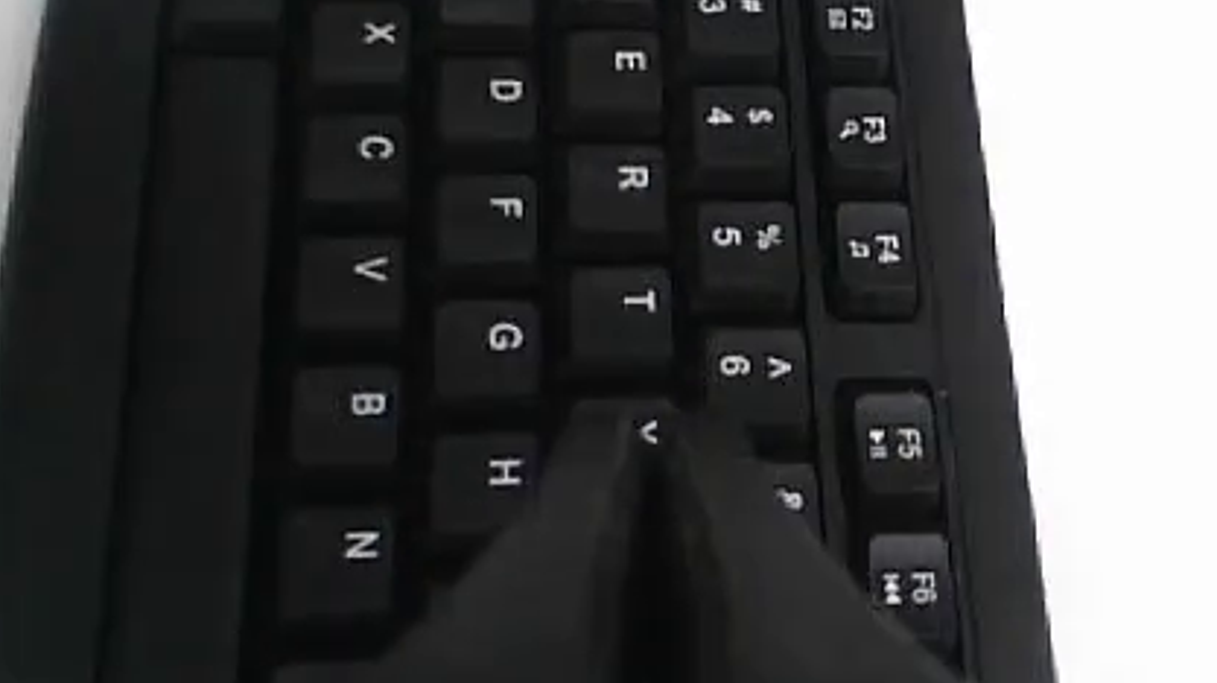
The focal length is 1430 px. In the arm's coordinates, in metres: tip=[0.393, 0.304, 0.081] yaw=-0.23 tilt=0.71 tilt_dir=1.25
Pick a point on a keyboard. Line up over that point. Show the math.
Keyboard: pixel (506, 62)
Where the gripper would land: (571, 641)
Gap right in the image: about -0.014 m
Gap up in the image: about 0.082 m
Image right, in the arm's axes = (cos(yaw), sin(yaw)) = (cos(-0.23), sin(-0.23)) = (0.974, -0.228)
Image up, in the arm's axes = (-sin(yaw), cos(yaw)) = (0.228, 0.974)
Move = gap right * image right + gap up * image up = -0.014 * (0.974, -0.228) + 0.082 * (0.228, 0.974) = (0.005, 0.083) m
Target = tip + move = (0.393, 0.304) + (0.005, 0.083) = (0.398, 0.387) m
Distance to move = sqrt(0.005^2 + 0.083^2) = 0.083 m
Lined up before the move (within 0.02 m)? 0.083 >= 0.02, so no
